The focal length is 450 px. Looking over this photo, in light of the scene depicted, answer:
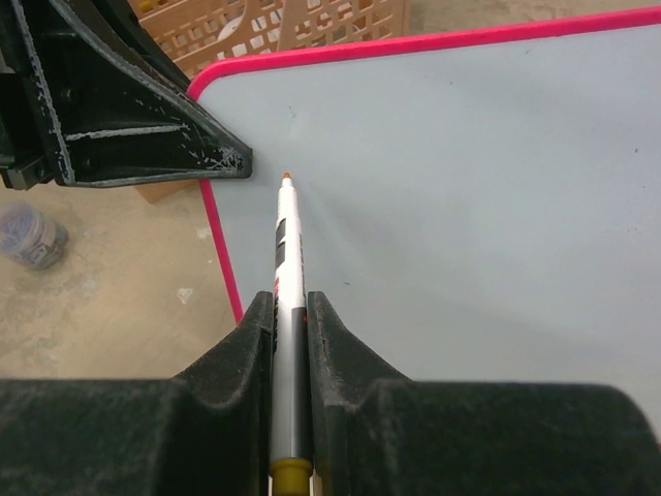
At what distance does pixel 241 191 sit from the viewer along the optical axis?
0.729 feet

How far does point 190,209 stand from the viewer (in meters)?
0.481

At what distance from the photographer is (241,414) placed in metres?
0.061

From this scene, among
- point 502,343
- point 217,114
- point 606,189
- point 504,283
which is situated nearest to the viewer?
point 217,114

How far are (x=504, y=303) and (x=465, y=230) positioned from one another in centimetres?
5.7

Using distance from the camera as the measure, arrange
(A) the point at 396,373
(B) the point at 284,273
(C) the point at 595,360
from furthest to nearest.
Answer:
(C) the point at 595,360 → (B) the point at 284,273 → (A) the point at 396,373

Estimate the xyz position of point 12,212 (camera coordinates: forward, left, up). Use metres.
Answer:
(0.435, 0.326, 0.037)

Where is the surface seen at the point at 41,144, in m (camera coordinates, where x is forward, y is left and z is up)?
(0.190, 0.128, 0.046)

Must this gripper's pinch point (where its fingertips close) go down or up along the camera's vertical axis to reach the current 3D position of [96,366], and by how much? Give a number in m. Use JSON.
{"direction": "down", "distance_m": 0.098}

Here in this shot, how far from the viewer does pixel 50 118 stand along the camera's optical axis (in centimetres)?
17.6

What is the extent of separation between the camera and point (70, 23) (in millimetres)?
160

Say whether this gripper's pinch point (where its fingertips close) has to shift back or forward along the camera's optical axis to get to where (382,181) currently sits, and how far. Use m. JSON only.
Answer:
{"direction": "forward", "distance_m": 0.069}

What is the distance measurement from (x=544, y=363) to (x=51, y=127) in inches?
12.01

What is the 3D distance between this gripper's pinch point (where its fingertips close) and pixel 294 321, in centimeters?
2.1

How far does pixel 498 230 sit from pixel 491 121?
0.057 m

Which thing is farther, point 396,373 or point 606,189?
point 606,189

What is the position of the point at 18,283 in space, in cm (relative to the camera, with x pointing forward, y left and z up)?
(46.1, 34.1, -3.9)

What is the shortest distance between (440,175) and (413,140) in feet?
0.074

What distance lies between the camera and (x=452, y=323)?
0.884ft

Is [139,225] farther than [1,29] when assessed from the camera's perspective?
Yes

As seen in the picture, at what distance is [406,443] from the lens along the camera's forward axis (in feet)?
0.106

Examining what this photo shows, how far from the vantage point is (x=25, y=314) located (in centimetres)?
44.6

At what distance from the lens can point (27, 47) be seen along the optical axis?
161 mm

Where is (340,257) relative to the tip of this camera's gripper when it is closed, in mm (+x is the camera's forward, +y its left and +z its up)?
(94, -18, 12)

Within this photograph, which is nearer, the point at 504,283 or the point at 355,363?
the point at 355,363

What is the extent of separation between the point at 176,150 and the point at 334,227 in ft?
0.280

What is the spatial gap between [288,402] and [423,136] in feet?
0.477
